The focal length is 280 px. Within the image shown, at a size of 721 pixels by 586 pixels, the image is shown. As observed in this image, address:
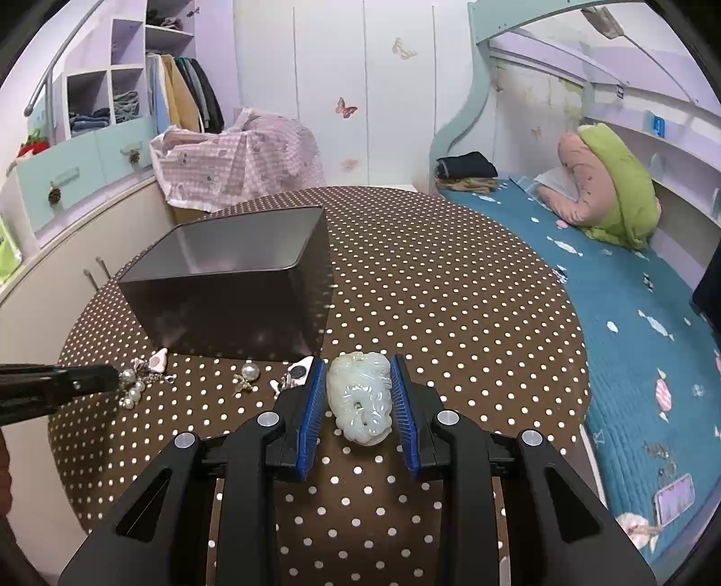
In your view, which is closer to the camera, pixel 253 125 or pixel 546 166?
pixel 253 125

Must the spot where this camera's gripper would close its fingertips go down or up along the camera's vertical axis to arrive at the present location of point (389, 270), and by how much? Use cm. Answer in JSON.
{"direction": "up", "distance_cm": 6.4}

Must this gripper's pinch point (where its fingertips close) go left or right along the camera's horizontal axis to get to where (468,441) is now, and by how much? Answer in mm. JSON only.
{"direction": "right", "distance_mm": 29}

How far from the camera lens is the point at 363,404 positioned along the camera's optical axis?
11.1 cm

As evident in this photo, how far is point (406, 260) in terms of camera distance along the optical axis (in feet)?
0.871

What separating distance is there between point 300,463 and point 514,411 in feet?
0.412

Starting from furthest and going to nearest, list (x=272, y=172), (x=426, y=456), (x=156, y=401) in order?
(x=272, y=172), (x=156, y=401), (x=426, y=456)

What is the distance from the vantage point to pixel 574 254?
81.4 centimetres

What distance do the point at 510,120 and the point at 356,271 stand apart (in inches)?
70.55

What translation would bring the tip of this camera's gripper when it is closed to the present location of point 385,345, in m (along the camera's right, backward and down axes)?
(0.019, -0.052, -0.007)

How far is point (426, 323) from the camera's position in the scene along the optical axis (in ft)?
0.636

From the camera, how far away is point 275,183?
1.002 m

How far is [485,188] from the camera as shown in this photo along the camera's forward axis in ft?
4.333

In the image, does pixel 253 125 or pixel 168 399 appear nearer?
pixel 168 399

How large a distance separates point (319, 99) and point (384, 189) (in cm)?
131.2

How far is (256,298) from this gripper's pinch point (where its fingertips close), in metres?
0.067

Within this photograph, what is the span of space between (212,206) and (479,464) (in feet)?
3.621

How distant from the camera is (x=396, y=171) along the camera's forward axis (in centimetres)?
158.3

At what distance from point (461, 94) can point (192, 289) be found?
1786 mm

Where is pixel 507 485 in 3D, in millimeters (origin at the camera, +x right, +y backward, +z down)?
(43, -58, 53)

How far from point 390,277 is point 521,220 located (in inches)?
44.36

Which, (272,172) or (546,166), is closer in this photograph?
(272,172)

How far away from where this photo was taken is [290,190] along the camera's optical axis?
1154mm

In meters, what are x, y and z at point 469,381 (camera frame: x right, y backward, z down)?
(0.068, -0.151, 0.048)

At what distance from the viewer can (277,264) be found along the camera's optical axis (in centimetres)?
13.7

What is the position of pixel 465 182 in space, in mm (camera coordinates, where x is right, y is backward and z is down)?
(587, -1317, -629)

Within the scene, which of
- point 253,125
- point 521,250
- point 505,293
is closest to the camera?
point 505,293
